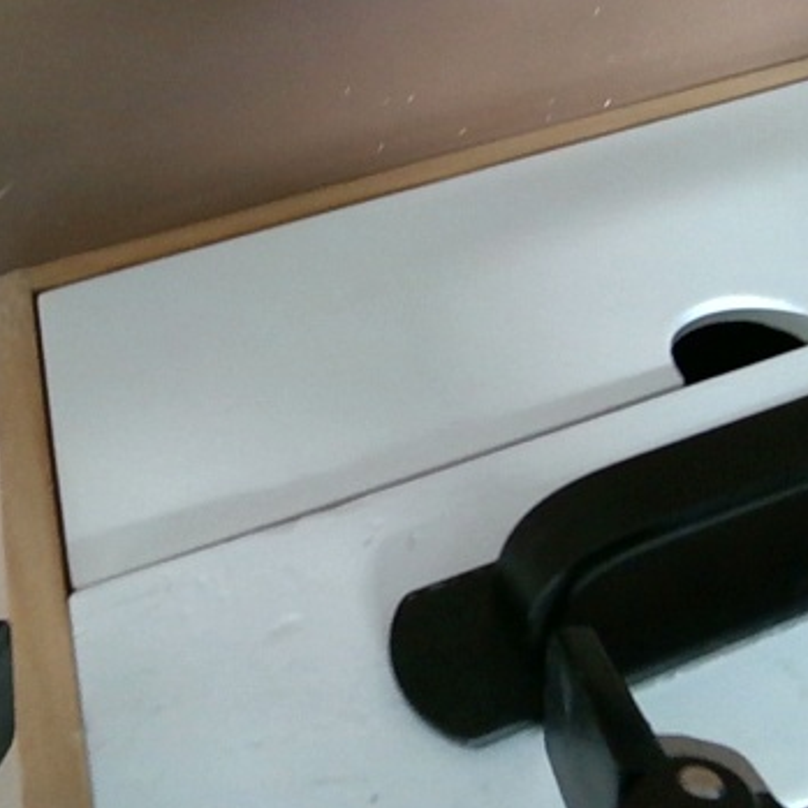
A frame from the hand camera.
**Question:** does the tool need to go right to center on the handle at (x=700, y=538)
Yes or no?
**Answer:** Yes.

